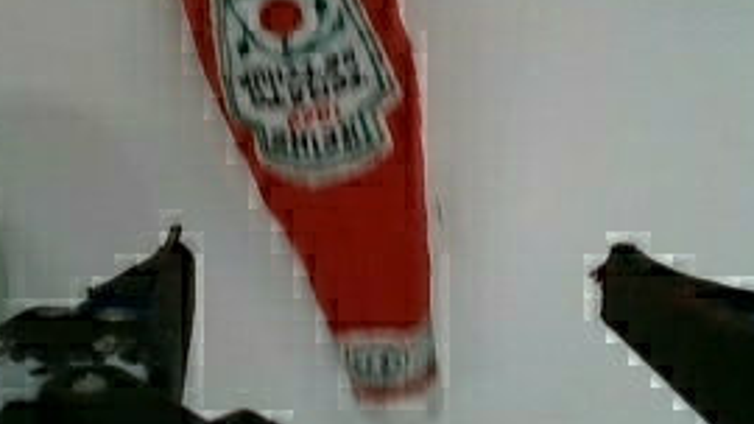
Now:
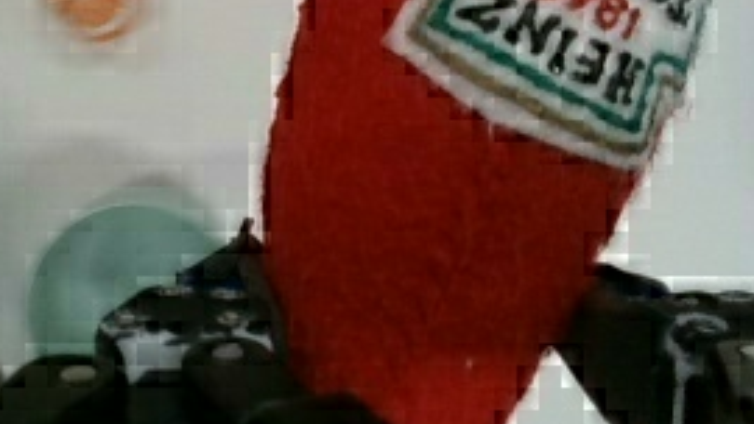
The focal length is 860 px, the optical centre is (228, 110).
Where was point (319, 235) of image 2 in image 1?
moved
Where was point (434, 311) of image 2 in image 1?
moved
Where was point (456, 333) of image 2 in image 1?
moved
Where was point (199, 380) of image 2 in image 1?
on the gripper
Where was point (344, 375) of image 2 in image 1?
moved
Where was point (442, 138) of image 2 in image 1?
moved
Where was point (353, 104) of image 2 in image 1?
moved
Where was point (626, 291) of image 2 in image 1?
on the gripper
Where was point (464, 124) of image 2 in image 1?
moved
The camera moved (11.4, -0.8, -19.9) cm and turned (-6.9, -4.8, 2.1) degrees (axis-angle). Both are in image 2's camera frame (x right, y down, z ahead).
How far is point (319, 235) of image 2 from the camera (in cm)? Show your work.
In image 1: it moved, so can't triangulate
Depth ≈ 13.2 cm
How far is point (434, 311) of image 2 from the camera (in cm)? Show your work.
In image 1: it moved, so can't triangulate
Depth ≈ 13.0 cm
